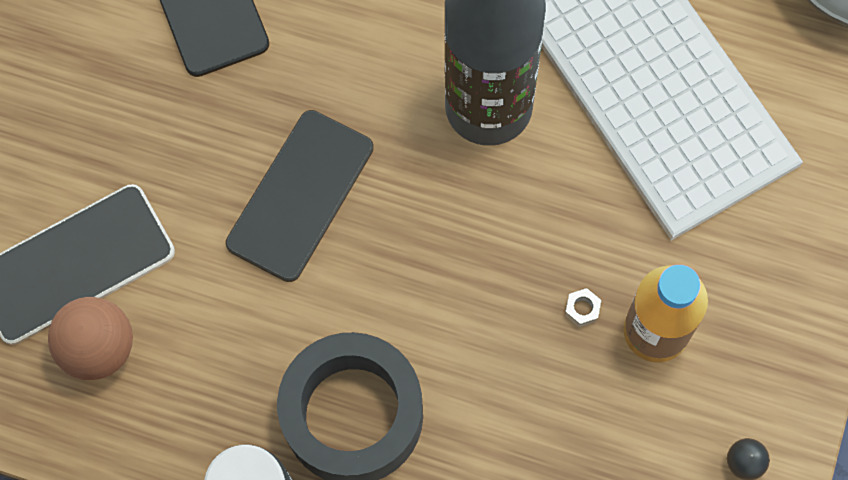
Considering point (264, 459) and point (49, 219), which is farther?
point (49, 219)

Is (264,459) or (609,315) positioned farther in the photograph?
(609,315)

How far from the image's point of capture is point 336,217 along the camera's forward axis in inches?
50.88

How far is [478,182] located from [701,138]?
19.1 centimetres

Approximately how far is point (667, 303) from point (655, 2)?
0.324 metres

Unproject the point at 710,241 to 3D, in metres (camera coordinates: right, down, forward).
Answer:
(0.239, 0.001, 1.281)

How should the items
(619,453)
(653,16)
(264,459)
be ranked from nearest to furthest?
(264,459)
(619,453)
(653,16)

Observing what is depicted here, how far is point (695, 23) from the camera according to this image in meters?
1.328

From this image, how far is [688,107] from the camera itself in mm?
1300

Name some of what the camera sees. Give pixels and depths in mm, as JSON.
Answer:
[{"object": "ball", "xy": [748, 459], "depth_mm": 1190}, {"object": "phone", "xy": [299, 195], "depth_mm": 1290}]

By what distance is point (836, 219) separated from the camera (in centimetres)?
128.5

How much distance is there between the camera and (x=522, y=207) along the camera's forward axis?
1.293m

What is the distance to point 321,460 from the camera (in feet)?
3.872

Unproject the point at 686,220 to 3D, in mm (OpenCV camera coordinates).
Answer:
(218, -16, 1272)

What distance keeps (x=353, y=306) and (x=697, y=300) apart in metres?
0.289

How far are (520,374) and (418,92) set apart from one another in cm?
26.4

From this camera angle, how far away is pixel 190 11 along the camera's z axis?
134.5 centimetres

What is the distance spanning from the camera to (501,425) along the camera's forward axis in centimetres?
123.5
